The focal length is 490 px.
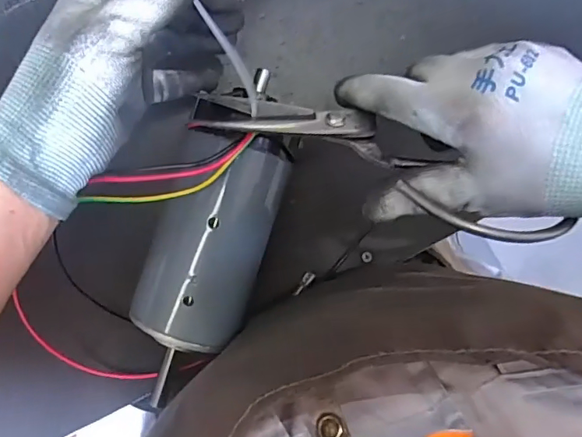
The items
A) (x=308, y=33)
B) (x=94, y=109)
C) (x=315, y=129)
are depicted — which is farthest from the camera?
(x=308, y=33)

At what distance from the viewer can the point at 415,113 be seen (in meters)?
0.260

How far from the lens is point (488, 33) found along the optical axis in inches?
15.43

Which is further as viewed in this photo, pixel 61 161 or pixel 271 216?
pixel 271 216

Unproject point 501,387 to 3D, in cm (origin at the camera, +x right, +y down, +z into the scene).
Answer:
(7.3, 6.0, 19.6)

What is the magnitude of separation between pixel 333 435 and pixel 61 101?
6.93 inches

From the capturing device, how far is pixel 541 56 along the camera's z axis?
255 millimetres

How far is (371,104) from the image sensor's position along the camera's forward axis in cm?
28.0

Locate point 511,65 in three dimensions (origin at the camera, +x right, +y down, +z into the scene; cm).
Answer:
(10.0, -7.2, 24.7)

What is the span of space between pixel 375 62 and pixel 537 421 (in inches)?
10.57

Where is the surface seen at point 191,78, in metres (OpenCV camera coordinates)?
(-0.068, -0.093, 0.316)

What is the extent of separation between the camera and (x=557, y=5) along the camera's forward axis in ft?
1.321

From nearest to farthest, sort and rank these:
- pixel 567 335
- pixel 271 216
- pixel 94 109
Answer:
pixel 567 335 → pixel 94 109 → pixel 271 216

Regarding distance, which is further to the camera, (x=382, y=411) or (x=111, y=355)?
(x=111, y=355)

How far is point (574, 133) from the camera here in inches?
9.41

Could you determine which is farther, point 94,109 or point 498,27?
point 498,27

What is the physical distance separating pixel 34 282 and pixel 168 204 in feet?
0.405

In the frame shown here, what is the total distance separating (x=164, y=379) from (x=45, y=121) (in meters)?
0.196

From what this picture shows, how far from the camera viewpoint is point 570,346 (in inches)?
7.45

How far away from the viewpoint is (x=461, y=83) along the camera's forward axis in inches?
9.96

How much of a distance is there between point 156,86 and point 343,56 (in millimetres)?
149

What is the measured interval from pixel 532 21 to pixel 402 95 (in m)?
0.196

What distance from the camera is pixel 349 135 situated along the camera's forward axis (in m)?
0.280
